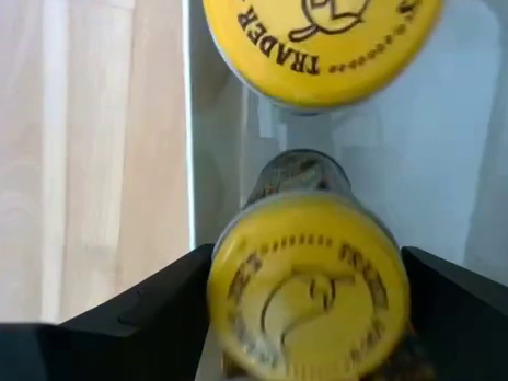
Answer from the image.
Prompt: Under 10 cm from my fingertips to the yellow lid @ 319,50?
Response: yep

